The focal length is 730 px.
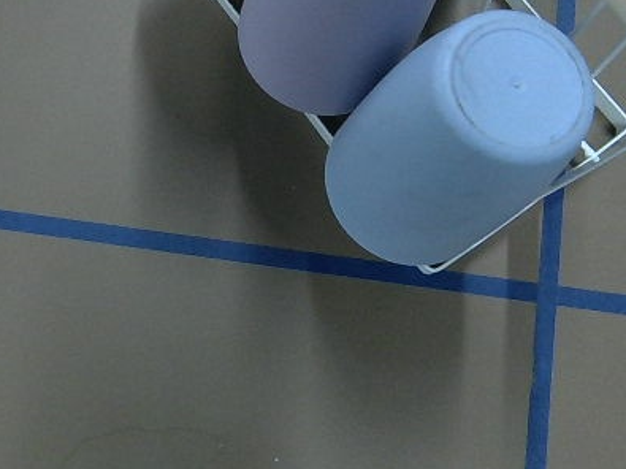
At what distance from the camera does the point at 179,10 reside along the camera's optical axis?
391mm

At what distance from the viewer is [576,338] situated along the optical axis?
37.8cm

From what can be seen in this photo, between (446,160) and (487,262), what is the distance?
0.161 m

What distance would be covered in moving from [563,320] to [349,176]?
0.515ft

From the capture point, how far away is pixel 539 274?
0.381 metres

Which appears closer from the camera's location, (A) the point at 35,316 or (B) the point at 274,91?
(B) the point at 274,91

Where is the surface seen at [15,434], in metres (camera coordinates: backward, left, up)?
(-0.357, 0.146, -0.098)

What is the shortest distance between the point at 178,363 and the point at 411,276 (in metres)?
0.125

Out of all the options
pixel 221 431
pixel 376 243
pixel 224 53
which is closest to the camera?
pixel 376 243

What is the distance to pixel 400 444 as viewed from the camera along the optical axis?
0.366m

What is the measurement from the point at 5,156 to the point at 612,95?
324 mm

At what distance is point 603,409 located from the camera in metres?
0.373

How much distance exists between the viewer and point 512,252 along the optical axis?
38.2cm

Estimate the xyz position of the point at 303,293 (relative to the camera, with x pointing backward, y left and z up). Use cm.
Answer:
(-37.4, 0.5, -3.0)

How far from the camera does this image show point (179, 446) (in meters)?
0.361

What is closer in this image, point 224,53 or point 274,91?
point 274,91

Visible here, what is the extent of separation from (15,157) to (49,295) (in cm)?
7.6

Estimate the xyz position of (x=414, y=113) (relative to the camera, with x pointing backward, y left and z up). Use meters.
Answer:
(-0.235, -0.032, 0.039)

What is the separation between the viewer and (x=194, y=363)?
1.201 ft

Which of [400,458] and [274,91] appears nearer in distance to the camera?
[274,91]

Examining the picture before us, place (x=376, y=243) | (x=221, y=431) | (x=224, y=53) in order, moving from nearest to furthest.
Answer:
1. (x=376, y=243)
2. (x=221, y=431)
3. (x=224, y=53)

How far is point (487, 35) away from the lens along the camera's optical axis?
23.0 centimetres

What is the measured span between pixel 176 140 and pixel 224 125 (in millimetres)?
26
